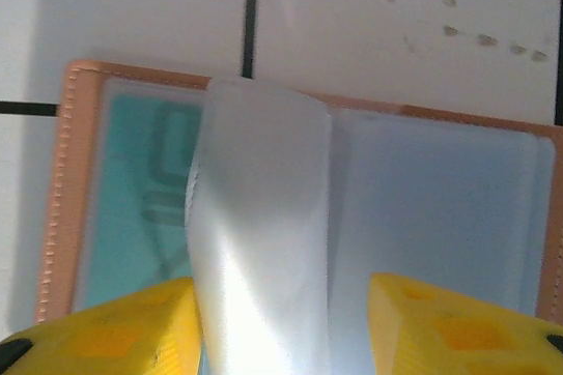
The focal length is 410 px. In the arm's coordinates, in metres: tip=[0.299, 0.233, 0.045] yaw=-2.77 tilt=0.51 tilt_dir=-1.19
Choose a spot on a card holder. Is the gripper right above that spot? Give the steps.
Card holder: at (67, 206)
Where the gripper would land: (284, 298)
Error right in the picture ≈ -0.065 m
Error up in the picture ≈ 0.019 m
Picture right, in the arm's axes = (cos(yaw), sin(yaw)) = (cos(-2.77), sin(-2.77)) = (-0.932, -0.363)
Picture up, in the arm's axes = (-sin(yaw), cos(yaw)) = (0.363, -0.932)
Move = error right × picture right + error up × picture up = -0.065 × (-0.932, -0.363) + 0.019 × (0.363, -0.932) = (0.067, 0.006) m
Target = tip + move = (0.299, 0.233) + (0.067, 0.006) = (0.366, 0.239) m
Distance to move = √(0.067² + 0.006²) = 0.067 m
Lined up (within 0.02 m)? 0.067 ≥ 0.02, so no
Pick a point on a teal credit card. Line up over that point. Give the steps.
Teal credit card: at (142, 195)
Where the gripper would land: (284, 298)
Error right in the picture ≈ -0.042 m
Error up in the picture ≈ 0.023 m
Picture right, in the arm's axes = (cos(yaw), sin(yaw)) = (cos(-2.77), sin(-2.77)) = (-0.932, -0.363)
Picture up, in the arm's axes = (-sin(yaw), cos(yaw)) = (0.363, -0.932)
Move = error right × picture right + error up × picture up = -0.042 × (-0.932, -0.363) + 0.023 × (0.363, -0.932) = (0.047, -0.006) m
Target = tip + move = (0.299, 0.233) + (0.047, -0.006) = (0.346, 0.227) m
Distance to move = √(0.047² + (-0.006)²) = 0.047 m
Already lined up (within 0.02 m)? 0.047 ≥ 0.02, so no
